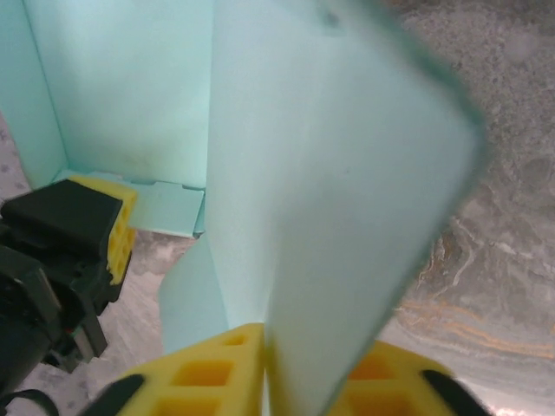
**From this vantage point, how far off is the spot at pixel x=35, y=65? Report lengths in millimetres. Format: JSON**
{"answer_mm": 190}

**The spot at pixel x=173, y=256 vs the spot at pixel x=93, y=314, which is nearer the lens? Format: JSON**
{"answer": "spot at pixel x=93, y=314"}

**Give me the direct distance from the spot at pixel x=448, y=20 to the spot at pixel x=93, y=314. Report lengths in millimetres. Format: JSON**
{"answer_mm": 231}

**how far is the spot at pixel x=23, y=214 from the spot at pixel x=403, y=30 in real life
Report lengths in millimetres. Format: JSON**
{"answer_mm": 219}

**how far is it the spot at pixel x=483, y=239 to the spot at pixel x=35, y=65
Report lengths in millimetres. Format: JSON**
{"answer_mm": 255}

